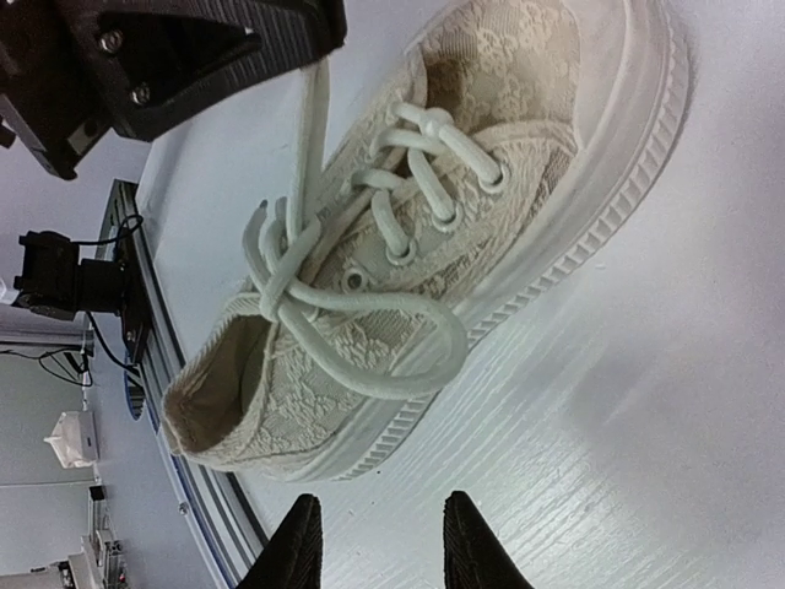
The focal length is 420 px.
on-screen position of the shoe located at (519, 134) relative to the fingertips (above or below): above
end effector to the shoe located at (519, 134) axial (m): 0.045
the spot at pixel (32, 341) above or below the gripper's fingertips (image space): above
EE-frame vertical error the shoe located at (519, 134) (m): up 0.081
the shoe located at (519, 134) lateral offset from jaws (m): right 0.032
